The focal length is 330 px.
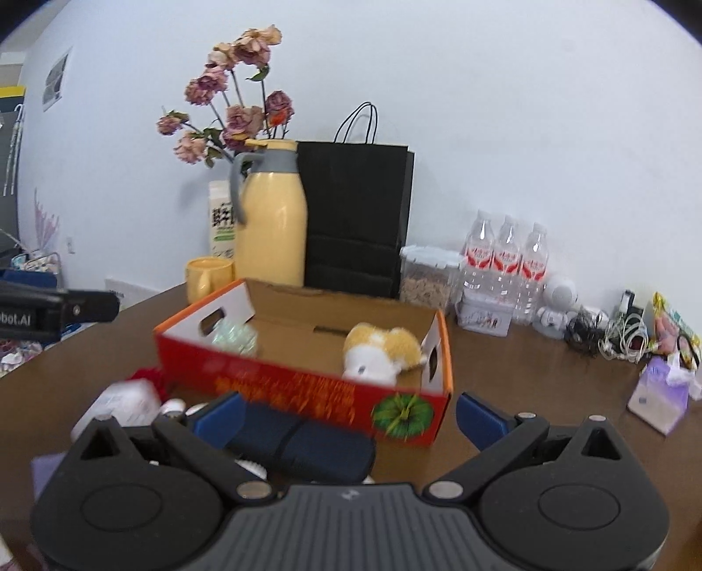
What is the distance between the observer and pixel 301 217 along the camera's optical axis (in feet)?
1.877

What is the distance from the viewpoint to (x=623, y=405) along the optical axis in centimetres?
37.7

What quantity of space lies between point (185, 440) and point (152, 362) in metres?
0.398

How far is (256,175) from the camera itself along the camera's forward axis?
20.60 inches

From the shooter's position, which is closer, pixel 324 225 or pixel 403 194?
pixel 403 194

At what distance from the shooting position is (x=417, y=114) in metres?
0.610

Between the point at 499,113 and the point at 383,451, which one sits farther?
the point at 499,113

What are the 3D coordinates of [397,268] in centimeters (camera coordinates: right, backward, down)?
(9.2, -64.8, -9.8)

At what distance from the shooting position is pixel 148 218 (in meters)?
0.943

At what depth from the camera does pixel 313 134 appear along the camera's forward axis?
0.694m

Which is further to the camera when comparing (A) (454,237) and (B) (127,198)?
(B) (127,198)

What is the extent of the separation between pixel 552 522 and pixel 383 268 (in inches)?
24.27

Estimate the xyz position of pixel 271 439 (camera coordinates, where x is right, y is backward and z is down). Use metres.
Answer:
(-0.068, -0.261, 0.105)

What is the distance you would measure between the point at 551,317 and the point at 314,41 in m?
0.874

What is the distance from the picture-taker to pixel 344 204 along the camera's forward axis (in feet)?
2.076

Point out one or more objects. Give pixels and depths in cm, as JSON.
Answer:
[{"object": "plush", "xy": [382, 352], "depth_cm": 38.6}, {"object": "box", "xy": [307, 387], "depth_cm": 30.3}, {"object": "dark pouch", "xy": [303, 448], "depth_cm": 25.6}, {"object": "pale ball", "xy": [235, 336], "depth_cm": 38.7}]

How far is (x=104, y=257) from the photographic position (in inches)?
43.12

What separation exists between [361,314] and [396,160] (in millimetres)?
299
